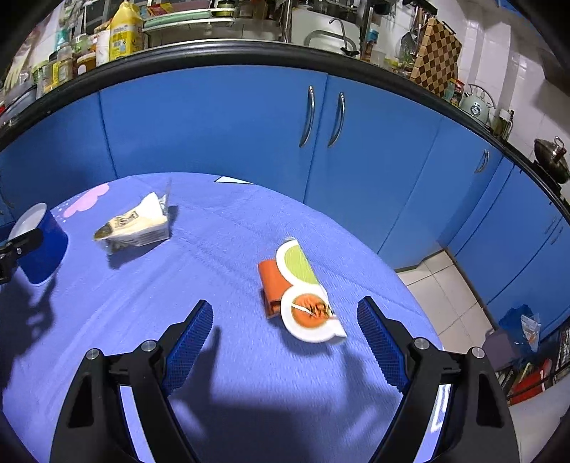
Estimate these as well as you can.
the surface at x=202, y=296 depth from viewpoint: 152 mm
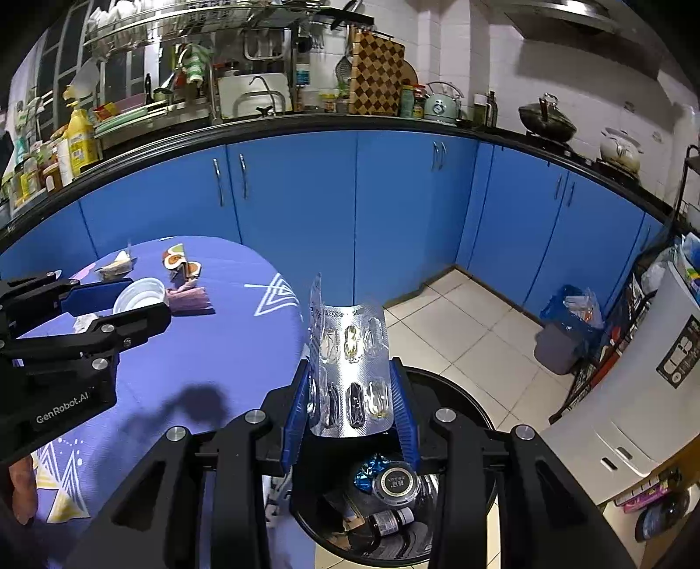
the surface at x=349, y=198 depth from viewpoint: 770 mm
